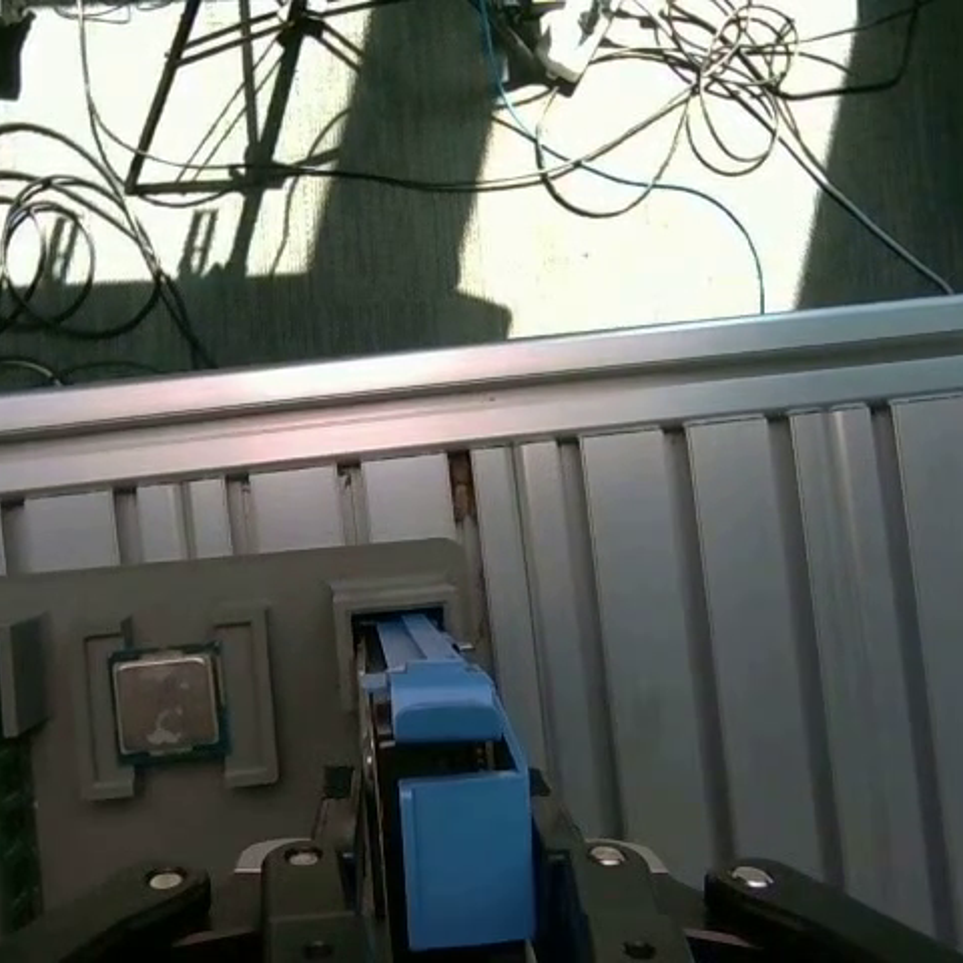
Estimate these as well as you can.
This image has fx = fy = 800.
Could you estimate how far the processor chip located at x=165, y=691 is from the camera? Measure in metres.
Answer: 0.259
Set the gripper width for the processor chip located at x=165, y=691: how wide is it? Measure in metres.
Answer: 0.034
